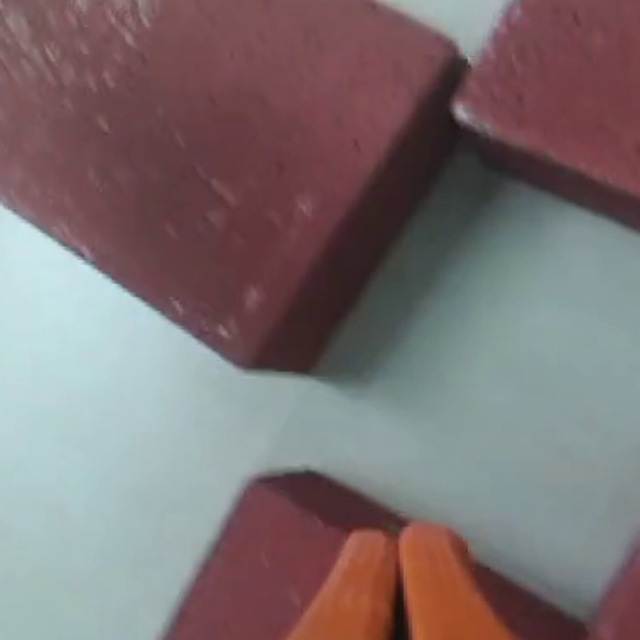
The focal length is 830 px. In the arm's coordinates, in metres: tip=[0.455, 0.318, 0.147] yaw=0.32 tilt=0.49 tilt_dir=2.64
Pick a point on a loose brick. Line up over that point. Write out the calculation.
Loose brick: pixel (189, 152)
Where the gripper would land: (561, 469)
Gap right in the picture ≈ -0.104 m
Gap up in the picture ≈ 0.094 m
Picture right, in the arm's axes = (cos(yaw), sin(yaw)) = (cos(0.32), sin(0.32)) = (0.949, 0.315)
Picture up, in the arm's axes = (-sin(yaw), cos(yaw)) = (-0.315, 0.949)
Move = gap right · picture right + gap up · picture up = -0.104 · (0.949, 0.315) + 0.094 · (-0.315, 0.949) = (-0.128, 0.056) m
New position = tip + move = (0.455, 0.318) + (-0.128, 0.056) = (0.327, 0.374) m
Distance to move = √((-0.128)² + 0.056²) = 0.140 m
Lined up before the move (within 0.02 m)? 0.140 ≥ 0.02, so no
